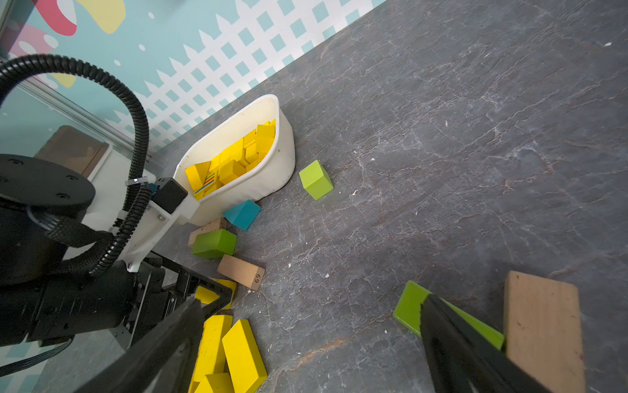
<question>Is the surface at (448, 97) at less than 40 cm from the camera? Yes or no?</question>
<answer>yes</answer>
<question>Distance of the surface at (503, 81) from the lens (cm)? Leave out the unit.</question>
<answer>23.9</answer>
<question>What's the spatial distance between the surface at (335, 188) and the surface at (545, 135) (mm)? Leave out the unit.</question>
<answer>203</answer>
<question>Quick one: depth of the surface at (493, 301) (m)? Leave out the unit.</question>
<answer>0.161</answer>
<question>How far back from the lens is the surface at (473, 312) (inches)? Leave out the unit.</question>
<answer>6.4</answer>
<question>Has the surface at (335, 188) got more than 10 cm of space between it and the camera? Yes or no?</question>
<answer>yes</answer>
